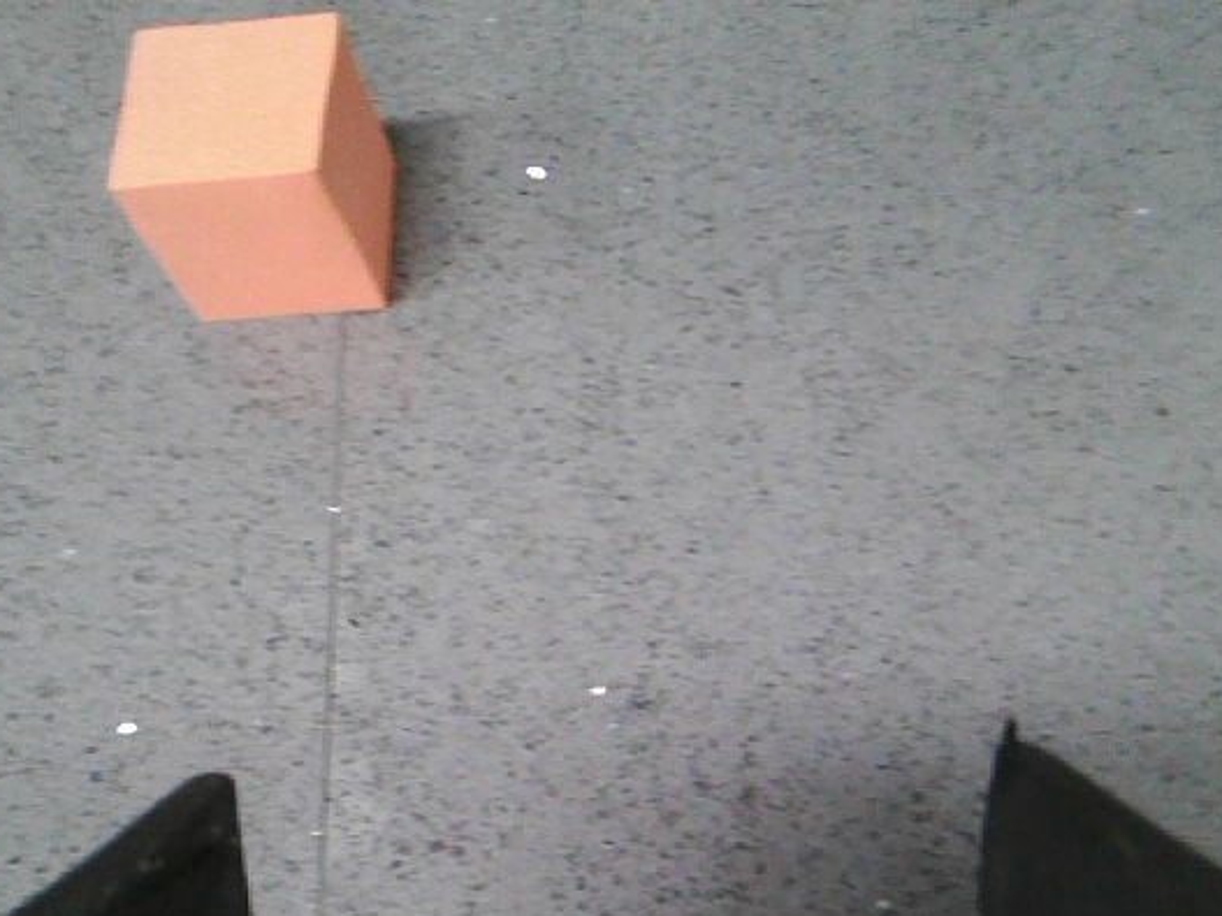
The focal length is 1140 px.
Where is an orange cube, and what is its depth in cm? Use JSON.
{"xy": [253, 161], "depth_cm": 31.3}
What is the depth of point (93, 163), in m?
0.402
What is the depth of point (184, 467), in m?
0.345
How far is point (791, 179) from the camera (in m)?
0.370
